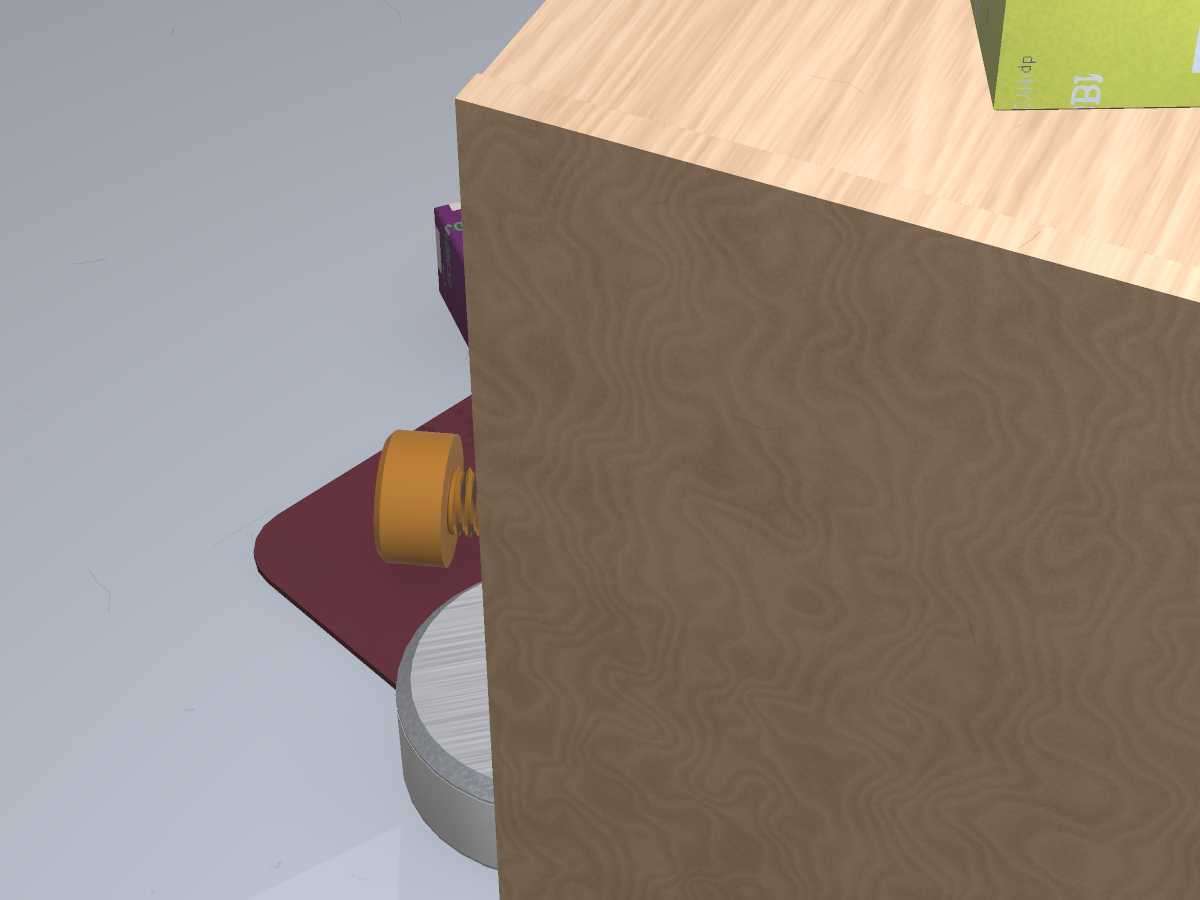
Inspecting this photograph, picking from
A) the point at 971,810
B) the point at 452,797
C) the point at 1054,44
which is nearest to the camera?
the point at 1054,44

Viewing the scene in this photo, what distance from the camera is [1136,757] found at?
0.42m

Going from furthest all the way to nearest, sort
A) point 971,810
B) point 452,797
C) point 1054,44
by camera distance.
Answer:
1. point 452,797
2. point 971,810
3. point 1054,44

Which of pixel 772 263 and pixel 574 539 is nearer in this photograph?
pixel 772 263

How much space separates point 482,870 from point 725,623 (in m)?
0.24

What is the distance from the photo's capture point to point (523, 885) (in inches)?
20.60

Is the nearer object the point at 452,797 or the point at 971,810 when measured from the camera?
the point at 971,810

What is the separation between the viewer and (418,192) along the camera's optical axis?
2.872ft

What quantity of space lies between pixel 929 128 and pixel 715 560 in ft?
0.28

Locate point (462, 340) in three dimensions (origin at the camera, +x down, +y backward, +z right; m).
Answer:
(-0.035, -0.819, -0.043)

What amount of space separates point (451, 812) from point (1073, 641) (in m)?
0.27

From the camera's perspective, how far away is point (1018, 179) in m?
0.38

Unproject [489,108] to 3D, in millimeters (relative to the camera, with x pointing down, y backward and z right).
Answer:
(-52, -393, -17)

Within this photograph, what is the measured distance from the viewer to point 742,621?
442 mm

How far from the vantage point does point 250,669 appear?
718mm

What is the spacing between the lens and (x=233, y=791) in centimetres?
68.7

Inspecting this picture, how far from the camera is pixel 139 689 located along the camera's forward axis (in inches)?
28.07

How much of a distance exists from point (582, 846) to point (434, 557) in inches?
9.02

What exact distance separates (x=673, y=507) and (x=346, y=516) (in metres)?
0.34

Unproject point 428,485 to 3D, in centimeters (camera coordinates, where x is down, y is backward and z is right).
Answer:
(1.0, -71.8, -4.7)

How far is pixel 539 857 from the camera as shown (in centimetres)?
51.4

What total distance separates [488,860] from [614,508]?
0.24m
